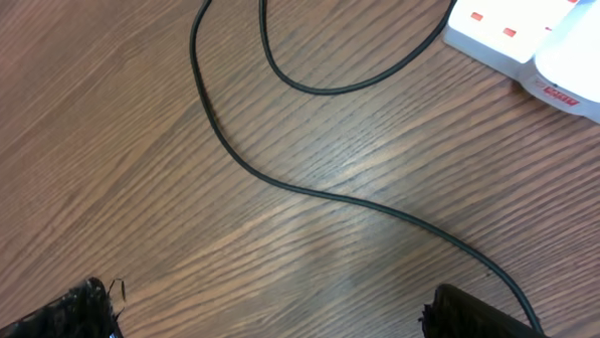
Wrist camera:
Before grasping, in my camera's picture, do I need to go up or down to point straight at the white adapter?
Up
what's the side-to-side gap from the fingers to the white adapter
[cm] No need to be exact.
16 centimeters to the right
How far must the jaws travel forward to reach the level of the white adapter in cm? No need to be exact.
~15 centimeters
